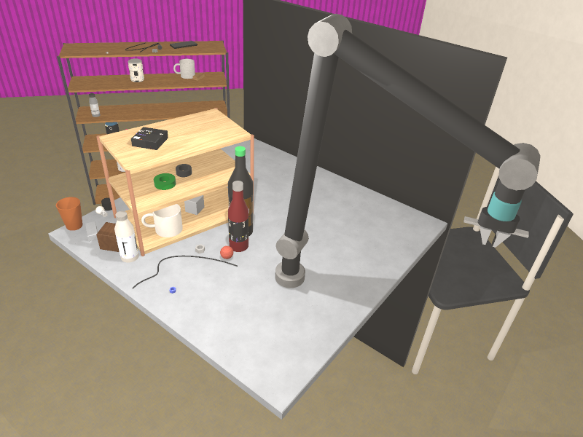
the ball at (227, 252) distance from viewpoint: 4.6 ft
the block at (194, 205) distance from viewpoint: 5.0 ft
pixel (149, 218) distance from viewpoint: 5.0 ft
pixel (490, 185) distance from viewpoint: 6.7 ft
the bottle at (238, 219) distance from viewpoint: 4.5 ft
